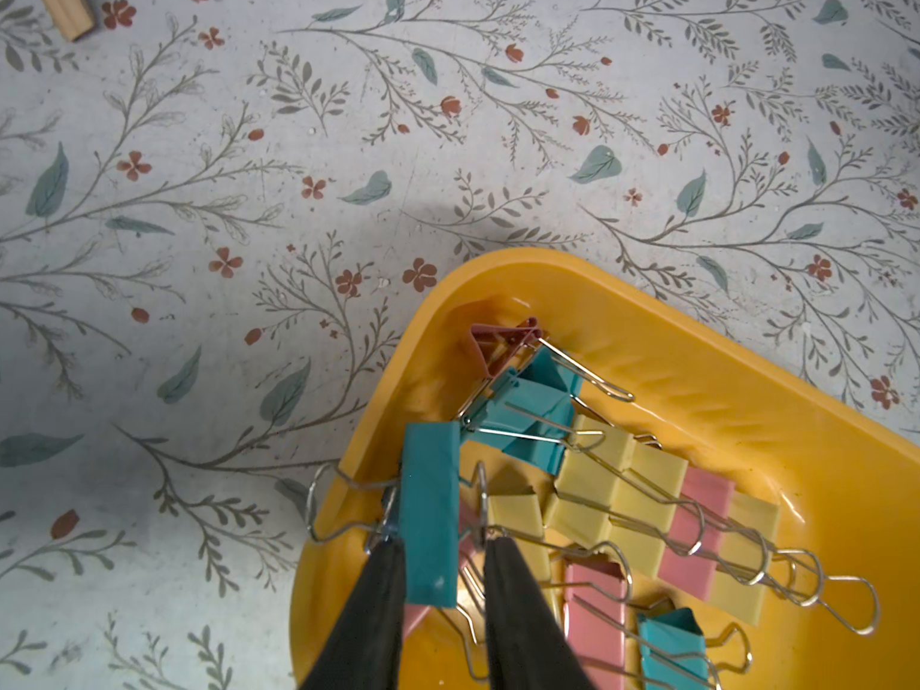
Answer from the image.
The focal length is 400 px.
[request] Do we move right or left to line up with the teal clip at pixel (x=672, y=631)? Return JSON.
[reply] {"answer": "right"}
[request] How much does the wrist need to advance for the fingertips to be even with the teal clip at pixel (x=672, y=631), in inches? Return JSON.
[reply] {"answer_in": 1.6}
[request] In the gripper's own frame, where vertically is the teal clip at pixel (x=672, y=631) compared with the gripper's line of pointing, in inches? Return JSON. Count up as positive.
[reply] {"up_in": -4.1}
